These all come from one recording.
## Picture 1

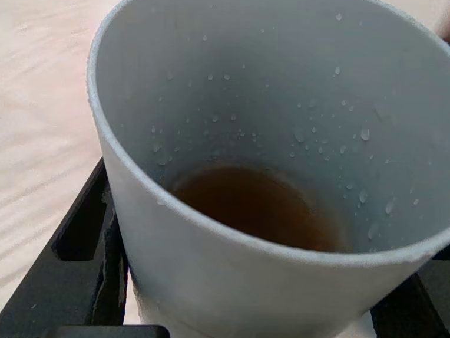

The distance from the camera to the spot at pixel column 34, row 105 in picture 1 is 40.9 cm.
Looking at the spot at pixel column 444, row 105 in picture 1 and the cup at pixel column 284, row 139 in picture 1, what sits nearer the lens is the spot at pixel column 444, row 105 in picture 1.
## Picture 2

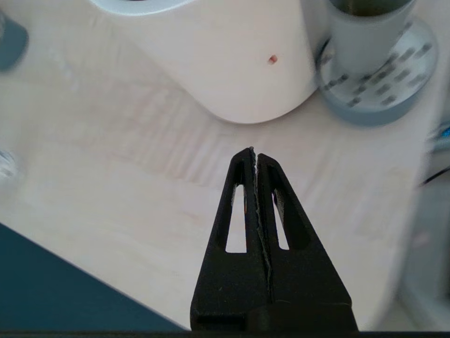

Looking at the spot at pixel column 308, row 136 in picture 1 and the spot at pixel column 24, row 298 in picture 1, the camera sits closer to the spot at pixel column 24, row 298 in picture 1.
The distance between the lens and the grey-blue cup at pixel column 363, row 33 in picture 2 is 26.2 cm.
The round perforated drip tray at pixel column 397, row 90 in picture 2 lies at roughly 33.2 cm from the camera.
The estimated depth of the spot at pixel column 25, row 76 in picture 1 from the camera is 45.0 cm.
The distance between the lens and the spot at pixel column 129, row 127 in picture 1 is 8.8 cm.
